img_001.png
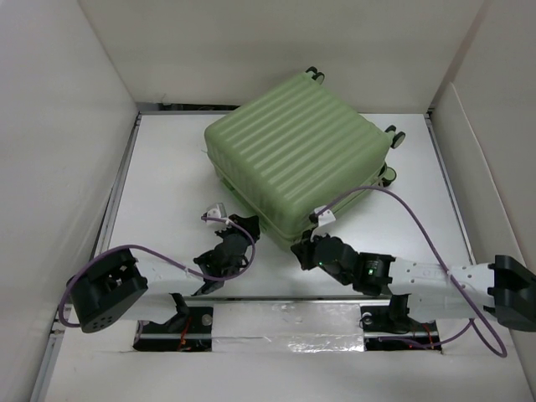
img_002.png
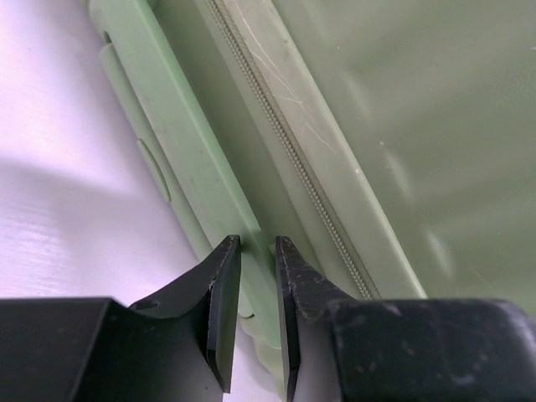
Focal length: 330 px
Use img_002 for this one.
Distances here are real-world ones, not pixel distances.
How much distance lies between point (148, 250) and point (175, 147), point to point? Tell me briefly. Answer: Roughly 0.078 m in a straight line.
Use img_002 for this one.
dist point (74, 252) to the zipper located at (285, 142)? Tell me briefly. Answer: Close to 0.129 m.
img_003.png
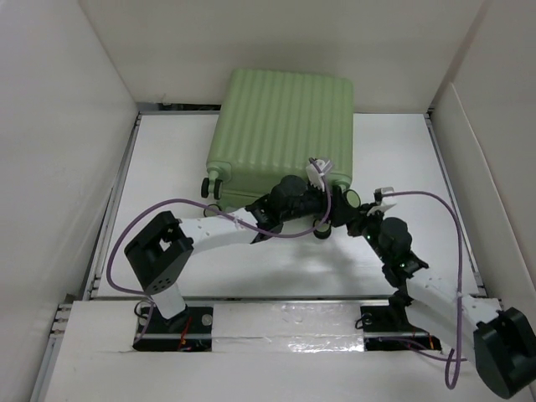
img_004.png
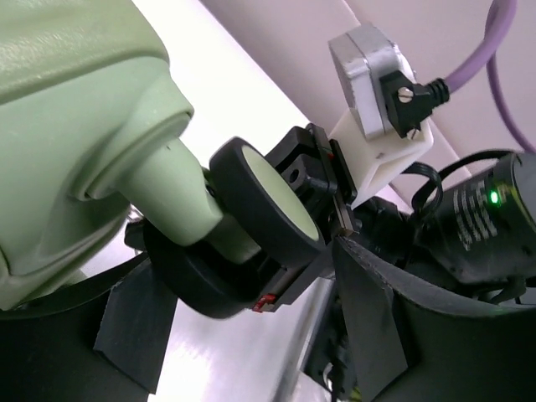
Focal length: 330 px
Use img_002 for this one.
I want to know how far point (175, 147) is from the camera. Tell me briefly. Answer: Somewhere near 0.160 m.
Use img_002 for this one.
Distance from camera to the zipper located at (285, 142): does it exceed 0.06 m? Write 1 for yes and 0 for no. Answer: 1
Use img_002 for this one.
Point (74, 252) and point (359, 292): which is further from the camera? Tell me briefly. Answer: Point (74, 252).
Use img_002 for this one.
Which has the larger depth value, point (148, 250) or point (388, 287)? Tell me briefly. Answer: The more distant is point (148, 250).
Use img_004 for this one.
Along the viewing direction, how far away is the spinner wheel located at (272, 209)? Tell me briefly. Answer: Maybe 0.109 m.
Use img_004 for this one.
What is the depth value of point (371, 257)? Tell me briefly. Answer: 0.112 m.
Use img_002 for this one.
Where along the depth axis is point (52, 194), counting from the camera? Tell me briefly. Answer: The depth is 0.179 m.
